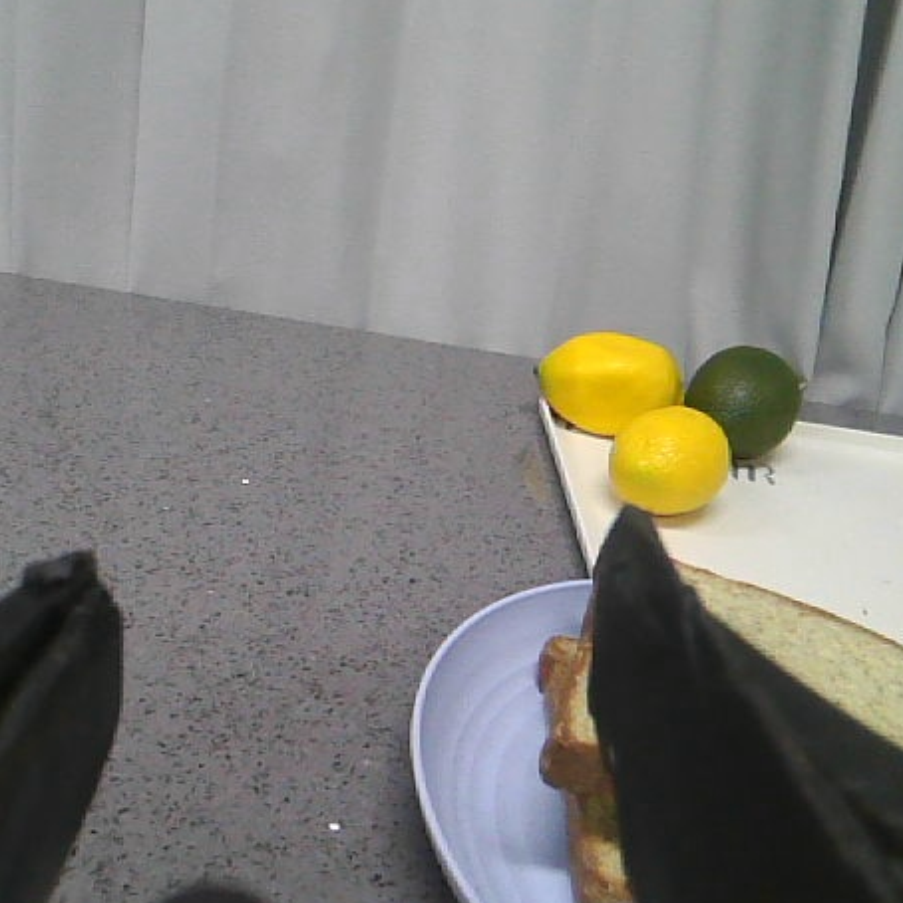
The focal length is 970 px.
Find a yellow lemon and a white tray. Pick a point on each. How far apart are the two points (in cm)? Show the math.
Yellow lemon: at (671, 454), depth ≈ 50.1 cm
White tray: at (888, 532), depth ≈ 54.3 cm
Offset across the image ≈ 13.9 cm
Depth offset = 54.3 - 50.1 = 4.2 cm
Straight-line distance = sqrt(offset across the image^2 + depth offset^2) = sqrt(13.9^2 + 4.2^2) = 14.5 cm
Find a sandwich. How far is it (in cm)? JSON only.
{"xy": [764, 766], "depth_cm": 7.9}
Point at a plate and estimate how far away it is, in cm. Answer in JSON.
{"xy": [478, 730], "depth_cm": 33.8}
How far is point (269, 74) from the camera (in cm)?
68.7
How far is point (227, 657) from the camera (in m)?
0.37
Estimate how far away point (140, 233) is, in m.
0.73
